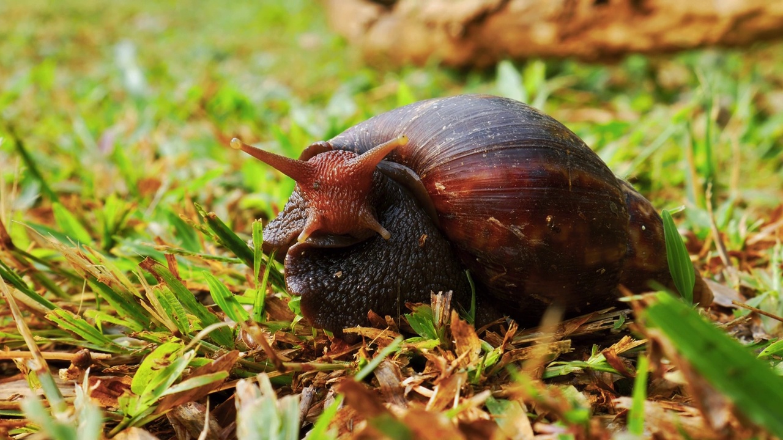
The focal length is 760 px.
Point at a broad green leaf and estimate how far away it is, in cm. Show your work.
Location: (678, 259)
Endpoints: (665, 209), (690, 303)
Size in the image = √((690 − 665)² + (303 − 209)²) = 97 px
Real size ≈ 2.0 cm
Distance = focal length × real size ÷ size in the image = 760 × 2.0 ÷ 97 = 15.7 cm
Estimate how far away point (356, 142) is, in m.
0.171
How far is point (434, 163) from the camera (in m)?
0.159
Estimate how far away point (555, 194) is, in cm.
15.1
